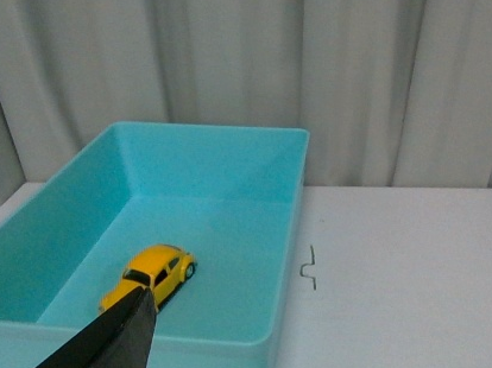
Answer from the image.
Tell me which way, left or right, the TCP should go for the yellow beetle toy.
Left.
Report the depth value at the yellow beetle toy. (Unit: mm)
406 mm.
